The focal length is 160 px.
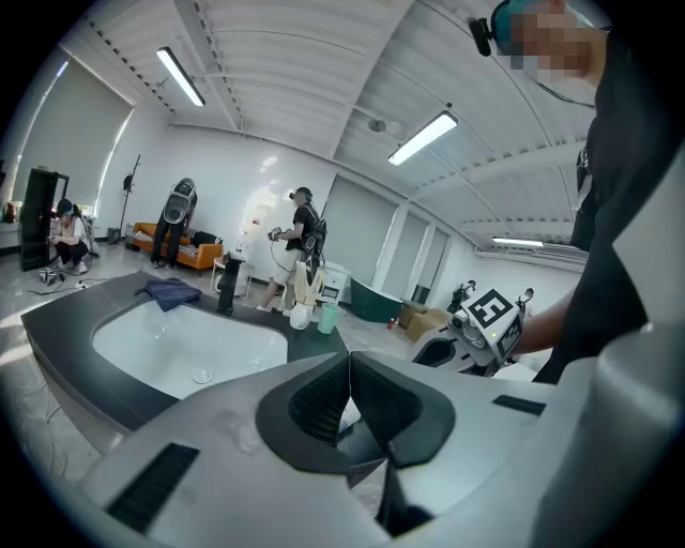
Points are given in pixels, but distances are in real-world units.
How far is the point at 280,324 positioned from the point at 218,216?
328.4 centimetres

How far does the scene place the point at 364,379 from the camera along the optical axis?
0.089m

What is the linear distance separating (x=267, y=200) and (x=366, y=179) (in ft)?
6.813

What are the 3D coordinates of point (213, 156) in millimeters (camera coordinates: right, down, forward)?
(-2598, -2319, 2257)

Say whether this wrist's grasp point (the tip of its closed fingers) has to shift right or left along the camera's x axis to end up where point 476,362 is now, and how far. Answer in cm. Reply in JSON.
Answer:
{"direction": "right", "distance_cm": 17.0}

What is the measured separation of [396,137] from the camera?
73.75 inches

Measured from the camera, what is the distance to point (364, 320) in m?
2.944

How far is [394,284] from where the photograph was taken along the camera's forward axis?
3833 mm

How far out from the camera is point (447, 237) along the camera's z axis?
12.974 ft

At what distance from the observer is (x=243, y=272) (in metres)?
2.272

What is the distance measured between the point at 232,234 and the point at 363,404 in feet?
11.451

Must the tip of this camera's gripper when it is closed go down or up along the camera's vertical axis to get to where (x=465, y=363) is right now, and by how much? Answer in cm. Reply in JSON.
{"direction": "down", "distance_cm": 7.2}

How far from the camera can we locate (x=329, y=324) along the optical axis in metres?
0.536

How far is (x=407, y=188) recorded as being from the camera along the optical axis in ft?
10.550

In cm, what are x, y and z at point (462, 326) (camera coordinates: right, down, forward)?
(18.1, 8.2, 20.8)

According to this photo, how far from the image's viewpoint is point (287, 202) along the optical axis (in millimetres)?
2880

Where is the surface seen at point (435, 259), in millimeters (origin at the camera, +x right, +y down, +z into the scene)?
(2414, -370, 3978)

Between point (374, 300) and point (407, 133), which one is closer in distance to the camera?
point (407, 133)

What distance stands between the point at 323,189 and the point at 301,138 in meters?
1.095

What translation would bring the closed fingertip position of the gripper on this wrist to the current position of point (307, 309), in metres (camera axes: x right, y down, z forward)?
(-0.121, 0.059, 0.373)

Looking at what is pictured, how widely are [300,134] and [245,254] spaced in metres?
2.384

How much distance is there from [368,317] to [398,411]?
304.4 cm

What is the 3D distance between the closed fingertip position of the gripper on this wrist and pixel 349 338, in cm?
217.3

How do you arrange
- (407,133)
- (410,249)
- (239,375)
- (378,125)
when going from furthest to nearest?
(410,249), (407,133), (378,125), (239,375)

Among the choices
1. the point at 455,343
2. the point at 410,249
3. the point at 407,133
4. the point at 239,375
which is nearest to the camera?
the point at 455,343

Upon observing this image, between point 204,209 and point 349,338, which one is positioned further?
point 204,209

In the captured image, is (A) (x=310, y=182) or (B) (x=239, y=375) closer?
(B) (x=239, y=375)
